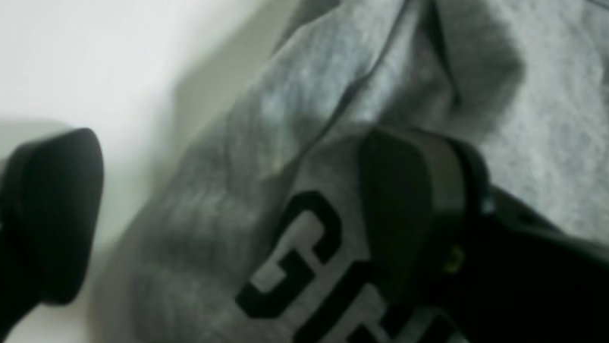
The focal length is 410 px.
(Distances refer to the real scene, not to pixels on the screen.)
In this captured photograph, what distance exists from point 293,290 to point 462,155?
4.1 centimetres

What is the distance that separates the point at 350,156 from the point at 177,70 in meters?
0.051

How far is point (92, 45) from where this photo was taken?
0.318 ft

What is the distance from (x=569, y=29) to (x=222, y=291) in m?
0.132

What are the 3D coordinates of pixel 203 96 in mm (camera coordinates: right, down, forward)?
(-28, -20, 110)

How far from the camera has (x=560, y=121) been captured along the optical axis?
131 mm

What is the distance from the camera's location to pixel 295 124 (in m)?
0.093

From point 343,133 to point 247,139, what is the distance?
0.022m

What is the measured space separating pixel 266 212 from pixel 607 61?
13.1cm

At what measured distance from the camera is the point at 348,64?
9.7 centimetres

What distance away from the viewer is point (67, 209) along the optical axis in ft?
0.247

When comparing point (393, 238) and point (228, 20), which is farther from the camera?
point (228, 20)

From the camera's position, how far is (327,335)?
8.8 centimetres

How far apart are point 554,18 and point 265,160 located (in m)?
0.102

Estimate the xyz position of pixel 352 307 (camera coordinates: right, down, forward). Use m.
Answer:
(0.010, 0.028, 0.088)

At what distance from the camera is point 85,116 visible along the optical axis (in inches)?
3.77

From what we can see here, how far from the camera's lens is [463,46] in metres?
0.112

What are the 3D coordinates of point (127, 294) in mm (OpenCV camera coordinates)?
(-46, 32, 101)

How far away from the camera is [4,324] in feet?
0.212
